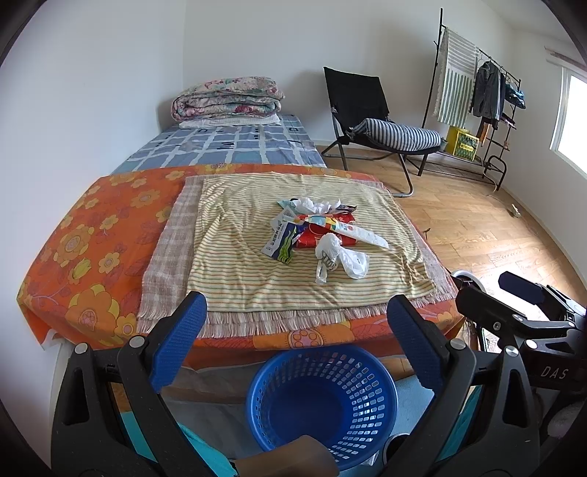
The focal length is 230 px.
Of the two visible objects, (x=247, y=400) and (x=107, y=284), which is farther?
(x=107, y=284)

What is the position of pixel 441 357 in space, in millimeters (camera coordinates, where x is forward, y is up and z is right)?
(63, -48, 56)

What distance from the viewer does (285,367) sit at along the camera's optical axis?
15.34 inches

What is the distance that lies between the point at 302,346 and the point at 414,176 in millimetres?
1825

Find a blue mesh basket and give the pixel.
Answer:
(323, 400)

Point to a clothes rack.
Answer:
(439, 40)

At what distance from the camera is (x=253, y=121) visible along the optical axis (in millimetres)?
1350

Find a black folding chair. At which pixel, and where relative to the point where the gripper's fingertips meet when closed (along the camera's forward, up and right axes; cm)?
(357,95), offset (139.6, 112.6, 50.6)

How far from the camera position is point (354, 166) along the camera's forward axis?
67.22 inches

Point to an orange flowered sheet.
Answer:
[92,250]

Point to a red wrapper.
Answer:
[319,235]

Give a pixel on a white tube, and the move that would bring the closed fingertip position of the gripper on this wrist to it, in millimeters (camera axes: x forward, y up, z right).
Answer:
[361, 233], offset (349, 31, 147)

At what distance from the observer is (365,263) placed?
0.43 m

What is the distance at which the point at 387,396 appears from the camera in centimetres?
29.5

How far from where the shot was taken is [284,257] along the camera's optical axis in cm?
43.4

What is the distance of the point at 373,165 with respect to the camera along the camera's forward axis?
5.793 ft

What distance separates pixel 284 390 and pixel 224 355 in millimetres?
252

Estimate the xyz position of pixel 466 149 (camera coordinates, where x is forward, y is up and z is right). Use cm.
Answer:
(163.9, 80.8, 168.1)

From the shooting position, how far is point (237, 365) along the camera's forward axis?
38.9 cm

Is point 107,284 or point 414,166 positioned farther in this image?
point 414,166

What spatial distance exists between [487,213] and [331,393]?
6.242 feet

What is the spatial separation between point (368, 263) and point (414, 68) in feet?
7.18

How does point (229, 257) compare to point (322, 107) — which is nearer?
point (229, 257)
